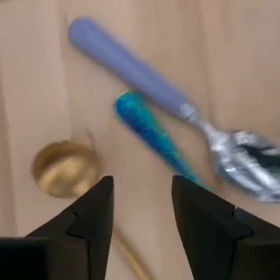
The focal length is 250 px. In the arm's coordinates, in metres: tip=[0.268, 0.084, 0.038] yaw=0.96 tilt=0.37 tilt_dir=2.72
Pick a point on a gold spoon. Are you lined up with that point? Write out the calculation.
Gold spoon: pixel (65, 168)
Going straight down, the gripper lands at: (145, 171)
Gap right in the picture ~ -0.048 m
Gap up in the picture ~ 0.002 m
Picture right, in the arm's axes = (cos(yaw), sin(yaw)) = (cos(0.96), sin(0.96)) = (0.574, 0.819)
Picture up, in the arm's axes = (-sin(yaw), cos(yaw)) = (-0.819, 0.574)
Move = gap right * picture right + gap up * picture up = -0.048 * (0.574, 0.819) + 0.002 * (-0.819, 0.574) = (-0.029, -0.038) m
New position = tip + move = (0.268, 0.084) + (-0.029, -0.038) = (0.239, 0.046) m
Length of the move = sqrt((-0.029)**2 + (-0.038)**2) = 0.048 m
Lined up (within 0.02 m)? 0.048 >= 0.02, so no
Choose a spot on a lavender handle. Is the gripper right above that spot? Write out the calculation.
Lavender handle: pixel (163, 89)
Going straight down, the gripper lands at: (145, 171)
Gap right in the picture ~ 0.011 m
Gap up in the picture ~ 0.050 m
Picture right, in the arm's axes = (cos(yaw), sin(yaw)) = (cos(0.96), sin(0.96)) = (0.574, 0.819)
Picture up, in the arm's axes = (-sin(yaw), cos(yaw)) = (-0.819, 0.574)
Move = gap right * picture right + gap up * picture up = 0.011 * (0.574, 0.819) + 0.050 * (-0.819, 0.574) = (-0.035, 0.038) m
New position = tip + move = (0.268, 0.084) + (-0.035, 0.038) = (0.233, 0.122) m
Length of the move = sqrt((-0.035)**2 + 0.038**2) = 0.052 m
Lined up (within 0.02 m)? 0.052 >= 0.02, so no
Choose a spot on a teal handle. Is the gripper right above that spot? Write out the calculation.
Teal handle: pixel (152, 134)
Going straight down, the gripper lands at: (145, 171)
Gap right in the picture ~ 0.005 m
Gap up in the picture ~ 0.023 m
Picture right, in the arm's axes = (cos(yaw), sin(yaw)) = (cos(0.96), sin(0.96)) = (0.574, 0.819)
Picture up, in the arm's axes = (-sin(yaw), cos(yaw)) = (-0.819, 0.574)
Move = gap right * picture right + gap up * picture up = 0.005 * (0.574, 0.819) + 0.023 * (-0.819, 0.574) = (-0.016, 0.017) m
New position = tip + move = (0.268, 0.084) + (-0.016, 0.017) = (0.252, 0.101) m
Length of the move = sqrt((-0.016)**2 + 0.017**2) = 0.023 m
Lined up (within 0.02 m)? 0.023 >= 0.02, so no
